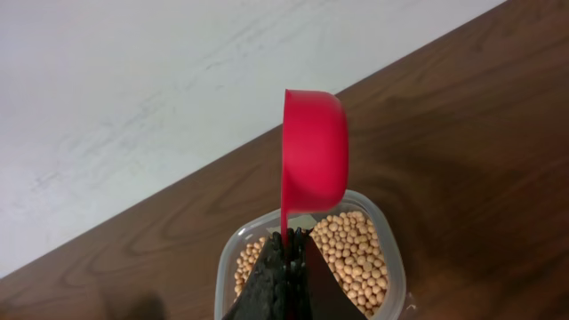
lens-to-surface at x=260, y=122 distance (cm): 47
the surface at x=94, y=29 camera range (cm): 35
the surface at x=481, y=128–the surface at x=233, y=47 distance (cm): 31
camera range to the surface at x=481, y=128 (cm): 29
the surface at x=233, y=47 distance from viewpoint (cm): 38
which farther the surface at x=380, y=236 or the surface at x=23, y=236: surface at x=23, y=236
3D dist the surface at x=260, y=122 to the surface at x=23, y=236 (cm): 61
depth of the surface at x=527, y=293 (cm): 20
